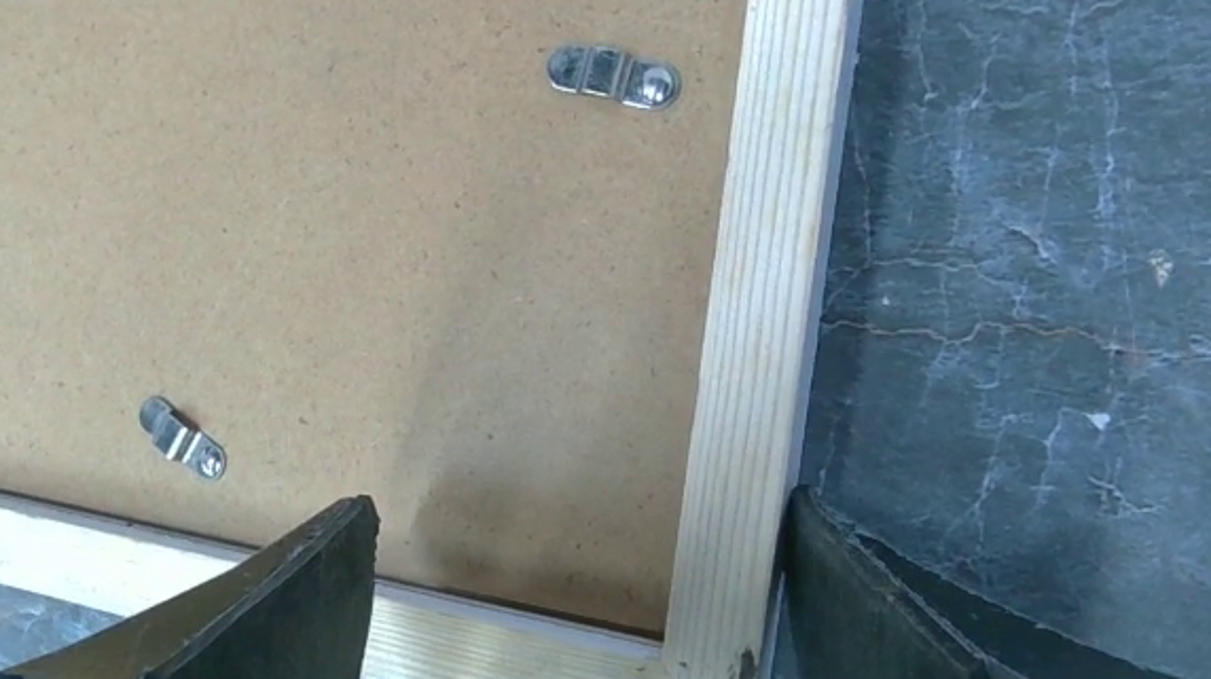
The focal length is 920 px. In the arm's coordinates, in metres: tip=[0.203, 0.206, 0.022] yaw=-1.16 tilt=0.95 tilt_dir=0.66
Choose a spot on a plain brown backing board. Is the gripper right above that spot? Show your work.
Plain brown backing board: pixel (132, 151)
Going straight down, the gripper lands at: (599, 510)
Offset right in the image ≈ -0.101 m
Offset up in the image ≈ 0.072 m
Image right, in the arm's axes = (cos(yaw), sin(yaw)) = (cos(-1.16), sin(-1.16)) = (0.399, -0.917)
Image up, in the arm's axes = (-sin(yaw), cos(yaw)) = (0.917, 0.399)
Move = offset right · image right + offset up · image up = -0.101 · (0.399, -0.917) + 0.072 · (0.917, 0.399) = (0.026, 0.121) m
Target = tip + move = (0.203, 0.206) + (0.026, 0.121) = (0.229, 0.327) m
Distance to move = √(0.026² + 0.121²) = 0.124 m
Lined up (within 0.02 m)? 0.124 ≥ 0.02, so no
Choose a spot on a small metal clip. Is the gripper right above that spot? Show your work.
Small metal clip: pixel (587, 70)
Going straight down, the gripper lands at: (599, 510)
Offset right in the image ≈ 0.000 m
Offset up in the image ≈ 0.077 m
Image right, in the arm's axes = (cos(yaw), sin(yaw)) = (cos(-1.16), sin(-1.16)) = (0.399, -0.917)
Image up, in the arm's axes = (-sin(yaw), cos(yaw)) = (0.917, 0.399)
Move = offset right · image right + offset up · image up = 0.000 · (0.399, -0.917) + 0.077 · (0.917, 0.399) = (0.071, 0.031) m
Target = tip + move = (0.203, 0.206) + (0.071, 0.031) = (0.274, 0.237) m
Distance to move = √(0.071² + 0.031²) = 0.077 m
Lined up (within 0.02 m)? 0.077 ≥ 0.02, so no
